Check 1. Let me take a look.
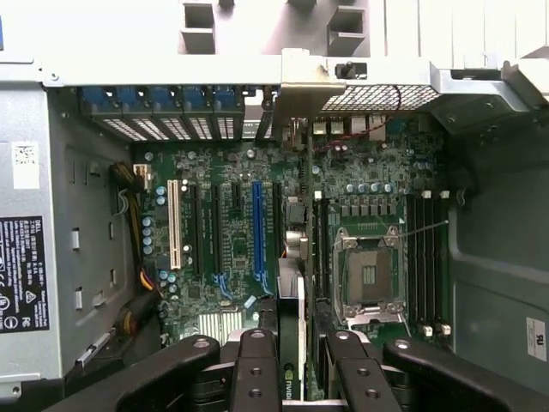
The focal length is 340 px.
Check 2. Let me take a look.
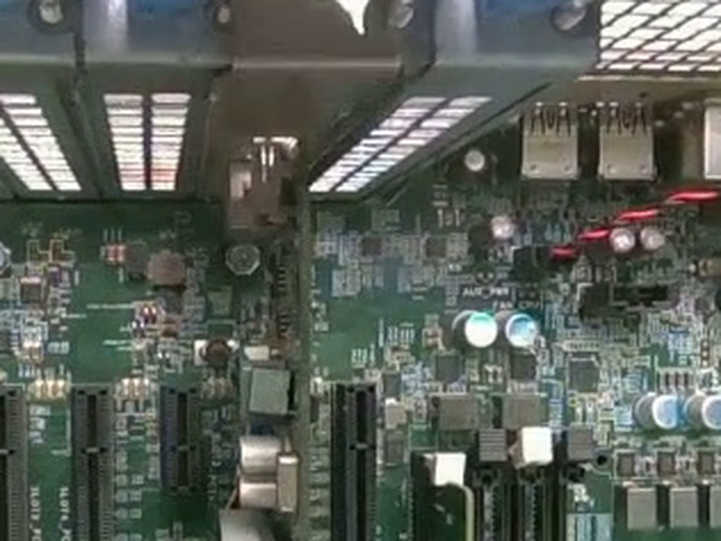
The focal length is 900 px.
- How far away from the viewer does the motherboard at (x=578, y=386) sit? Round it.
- 9 in or so.
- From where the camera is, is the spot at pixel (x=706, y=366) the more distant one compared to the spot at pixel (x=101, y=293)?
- Yep
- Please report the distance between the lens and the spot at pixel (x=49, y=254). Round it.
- Roughly 8 in.
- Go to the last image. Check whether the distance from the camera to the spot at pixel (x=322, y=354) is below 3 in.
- Nope
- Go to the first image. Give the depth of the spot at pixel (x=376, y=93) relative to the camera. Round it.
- Roughly 11 in from the viewpoint.
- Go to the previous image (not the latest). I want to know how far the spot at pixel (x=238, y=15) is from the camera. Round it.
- I'd say 14 in.
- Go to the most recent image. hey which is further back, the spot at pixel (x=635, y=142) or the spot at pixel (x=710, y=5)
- That would be the spot at pixel (x=635, y=142).
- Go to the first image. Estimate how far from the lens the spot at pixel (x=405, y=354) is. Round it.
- I'd estimate 4 in.
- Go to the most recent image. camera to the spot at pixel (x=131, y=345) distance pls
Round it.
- 8 in from the camera.
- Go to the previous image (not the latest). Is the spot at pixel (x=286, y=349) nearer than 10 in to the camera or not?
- Yep
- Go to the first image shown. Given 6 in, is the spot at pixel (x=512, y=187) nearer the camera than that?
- Nope
